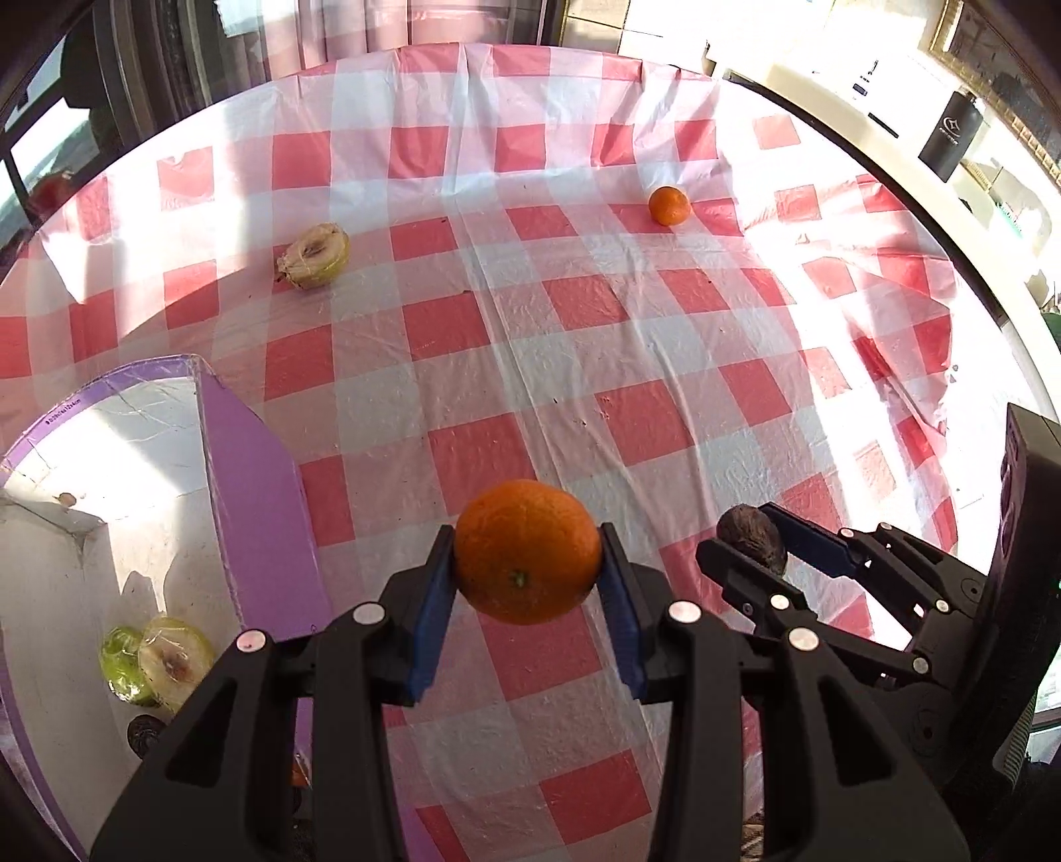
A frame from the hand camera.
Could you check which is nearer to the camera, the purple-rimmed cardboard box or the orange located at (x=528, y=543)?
the orange

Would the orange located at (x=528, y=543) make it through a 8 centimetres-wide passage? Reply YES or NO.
YES

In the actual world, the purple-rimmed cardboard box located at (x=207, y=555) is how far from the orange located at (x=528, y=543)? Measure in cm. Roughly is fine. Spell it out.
twenty-three centimetres

